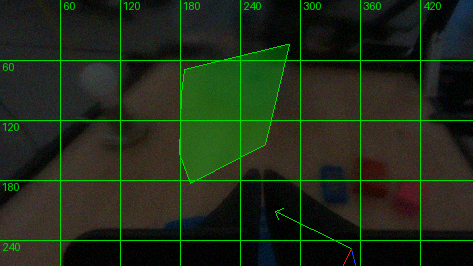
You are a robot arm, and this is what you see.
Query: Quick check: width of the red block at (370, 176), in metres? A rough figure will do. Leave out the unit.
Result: 0.05
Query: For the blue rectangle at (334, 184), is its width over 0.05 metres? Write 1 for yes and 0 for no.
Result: 0
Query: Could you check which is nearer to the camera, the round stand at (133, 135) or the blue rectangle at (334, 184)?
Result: blue rectangle
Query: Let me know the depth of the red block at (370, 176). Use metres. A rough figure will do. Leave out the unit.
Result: 0.36
